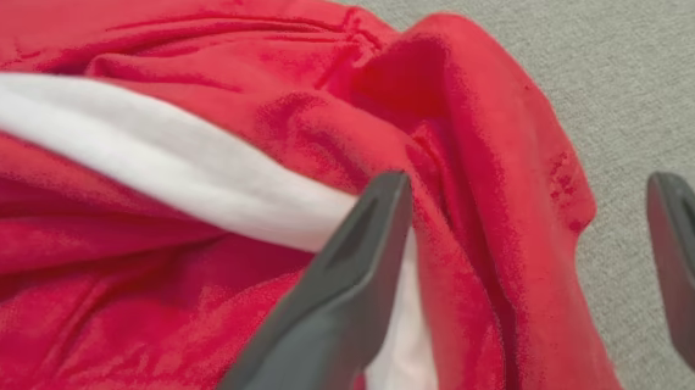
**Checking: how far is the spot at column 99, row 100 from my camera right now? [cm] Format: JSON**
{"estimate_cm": 10.9}

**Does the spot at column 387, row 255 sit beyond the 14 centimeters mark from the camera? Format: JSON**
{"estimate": false}

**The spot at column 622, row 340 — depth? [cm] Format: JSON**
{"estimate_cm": 14.4}

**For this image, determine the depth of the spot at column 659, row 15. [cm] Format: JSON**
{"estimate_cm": 24.8}

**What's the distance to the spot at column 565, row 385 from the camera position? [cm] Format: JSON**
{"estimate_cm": 9.4}

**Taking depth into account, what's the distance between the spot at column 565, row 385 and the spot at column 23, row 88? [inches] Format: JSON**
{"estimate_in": 3.9}

